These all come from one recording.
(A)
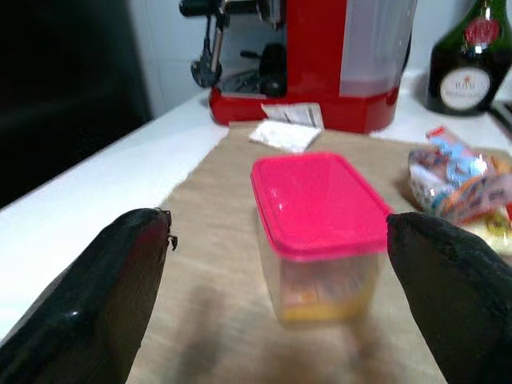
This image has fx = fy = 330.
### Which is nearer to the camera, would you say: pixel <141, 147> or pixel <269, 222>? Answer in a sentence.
From the camera's viewpoint, the closer of pixel <141, 147> and pixel <269, 222> is pixel <269, 222>.

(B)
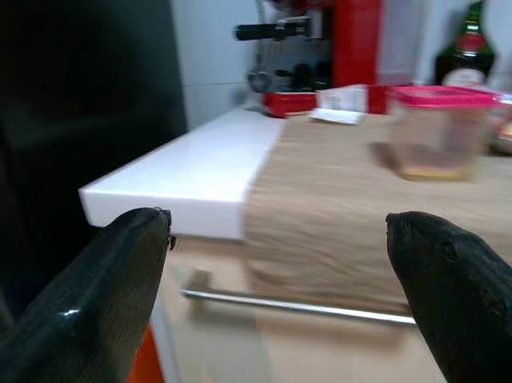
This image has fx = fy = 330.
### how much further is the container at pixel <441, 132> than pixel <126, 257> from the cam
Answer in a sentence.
The distance from the camera to the container at pixel <441, 132> minus the distance to pixel <126, 257> comes out to 17.6 cm.

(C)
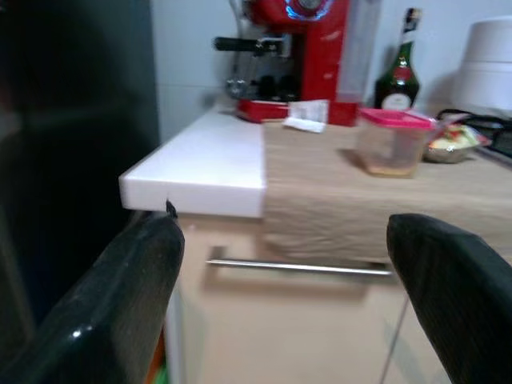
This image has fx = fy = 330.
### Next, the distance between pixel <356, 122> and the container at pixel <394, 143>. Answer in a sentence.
The Euclidean distance from pixel <356, 122> to the container at pixel <394, 143> measures 31.6 cm.

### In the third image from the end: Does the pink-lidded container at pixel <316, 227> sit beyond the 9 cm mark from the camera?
Yes

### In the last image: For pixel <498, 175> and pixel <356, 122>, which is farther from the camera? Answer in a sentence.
Between pixel <356, 122> and pixel <498, 175>, the one that lies farther from the camera is pixel <356, 122>.

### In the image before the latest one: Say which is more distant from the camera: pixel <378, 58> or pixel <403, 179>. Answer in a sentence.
Between pixel <403, 179> and pixel <378, 58>, the one that lies farther from the camera is pixel <378, 58>.

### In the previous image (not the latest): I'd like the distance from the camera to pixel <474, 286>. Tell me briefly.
In camera coordinates, pixel <474, 286> has a depth of 6.3 cm.

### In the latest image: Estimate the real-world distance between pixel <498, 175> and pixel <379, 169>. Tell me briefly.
Between pixel <498, 175> and pixel <379, 169>, the distance is 16.7 cm.

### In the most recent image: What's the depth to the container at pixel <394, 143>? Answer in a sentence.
The estimated depth of the container at pixel <394, 143> from the camera is 35.8 cm.

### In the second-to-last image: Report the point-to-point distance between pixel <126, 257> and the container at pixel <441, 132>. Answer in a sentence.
In the real scene, pixel <126, 257> and the container at pixel <441, 132> are separated by 25.1 cm, point to point.

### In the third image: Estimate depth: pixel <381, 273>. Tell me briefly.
From the lens, pixel <381, 273> is about 34.6 cm away.

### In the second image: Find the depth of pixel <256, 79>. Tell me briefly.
The range from the camera to pixel <256, 79> is 58.2 cm.

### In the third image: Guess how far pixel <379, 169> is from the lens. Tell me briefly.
The camera is separated from pixel <379, 169> by 37.6 cm.

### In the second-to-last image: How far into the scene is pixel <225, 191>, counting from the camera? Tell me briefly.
Pixel <225, 191> is at a depth of 26.2 cm.

